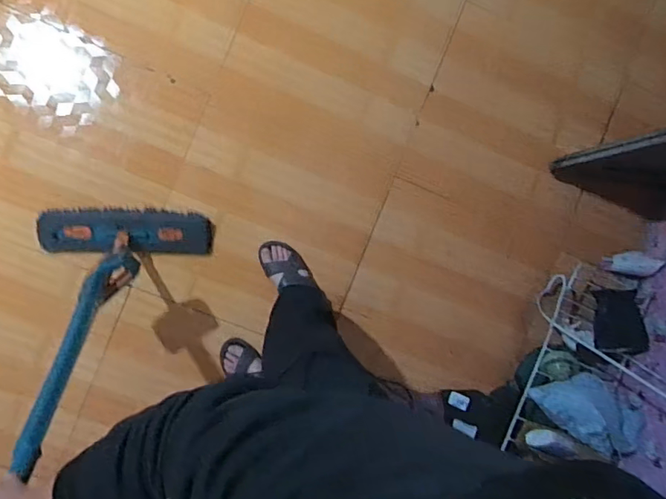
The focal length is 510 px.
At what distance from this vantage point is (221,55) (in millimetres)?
1401

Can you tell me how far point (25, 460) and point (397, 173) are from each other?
45.17 inches

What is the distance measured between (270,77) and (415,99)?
17.02 inches

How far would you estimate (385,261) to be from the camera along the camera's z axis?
1.563 meters

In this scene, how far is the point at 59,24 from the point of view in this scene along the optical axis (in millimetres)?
1389

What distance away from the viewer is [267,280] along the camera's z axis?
1.452 metres

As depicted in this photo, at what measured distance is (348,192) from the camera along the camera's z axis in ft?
4.876

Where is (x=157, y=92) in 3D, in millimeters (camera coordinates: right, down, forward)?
(-487, -438, 1420)

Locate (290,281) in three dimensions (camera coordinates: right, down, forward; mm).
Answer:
(-122, 92, 1457)

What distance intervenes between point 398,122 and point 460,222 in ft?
1.161

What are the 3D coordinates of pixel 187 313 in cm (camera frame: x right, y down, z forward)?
(-41.1, 18.2, 144.5)

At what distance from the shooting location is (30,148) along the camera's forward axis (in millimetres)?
1384

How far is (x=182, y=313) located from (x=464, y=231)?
86.5 cm

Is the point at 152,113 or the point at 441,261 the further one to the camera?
the point at 441,261

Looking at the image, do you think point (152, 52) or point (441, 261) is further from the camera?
point (441, 261)

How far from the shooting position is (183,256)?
1.438m

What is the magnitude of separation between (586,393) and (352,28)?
121.0cm

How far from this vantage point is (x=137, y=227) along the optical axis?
4.599 feet

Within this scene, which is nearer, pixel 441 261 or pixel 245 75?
pixel 245 75

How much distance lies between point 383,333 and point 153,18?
111.9 centimetres

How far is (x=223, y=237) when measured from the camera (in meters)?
1.447
